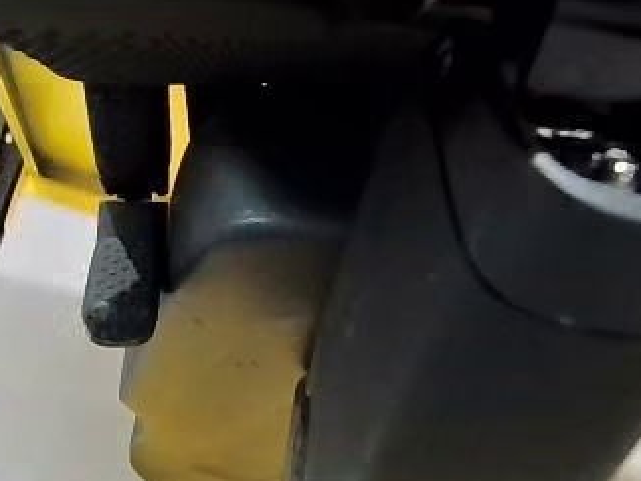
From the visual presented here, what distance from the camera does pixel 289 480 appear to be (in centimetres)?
10.6

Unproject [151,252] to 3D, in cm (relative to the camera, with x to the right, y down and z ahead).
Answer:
(-3.3, 0.2, 11.6)

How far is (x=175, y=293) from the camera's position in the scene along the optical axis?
106mm

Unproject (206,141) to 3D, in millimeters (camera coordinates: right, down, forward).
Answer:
(-20, -17, 103)

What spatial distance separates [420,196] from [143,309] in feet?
0.210

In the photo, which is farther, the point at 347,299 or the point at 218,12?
the point at 347,299

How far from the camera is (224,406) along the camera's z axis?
129 millimetres

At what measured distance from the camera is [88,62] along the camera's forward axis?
0.075 metres

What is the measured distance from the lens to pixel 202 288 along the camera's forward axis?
3.98 inches

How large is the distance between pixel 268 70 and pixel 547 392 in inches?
1.90

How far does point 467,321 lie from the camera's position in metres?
0.067

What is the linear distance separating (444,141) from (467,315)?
19 mm

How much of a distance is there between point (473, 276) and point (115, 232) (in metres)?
0.077

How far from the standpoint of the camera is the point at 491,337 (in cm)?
6.6

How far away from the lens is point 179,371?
123 millimetres

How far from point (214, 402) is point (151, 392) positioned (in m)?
0.015

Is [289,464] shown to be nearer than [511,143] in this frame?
No

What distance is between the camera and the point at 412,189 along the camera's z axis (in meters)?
0.072

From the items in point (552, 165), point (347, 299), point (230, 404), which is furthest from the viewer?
point (230, 404)

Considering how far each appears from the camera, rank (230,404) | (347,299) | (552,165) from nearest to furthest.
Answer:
(552,165) → (347,299) → (230,404)

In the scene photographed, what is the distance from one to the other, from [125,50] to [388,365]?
0.050m

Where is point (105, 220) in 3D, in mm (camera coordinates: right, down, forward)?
(-44, -4, 119)

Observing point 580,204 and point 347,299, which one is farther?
point 347,299
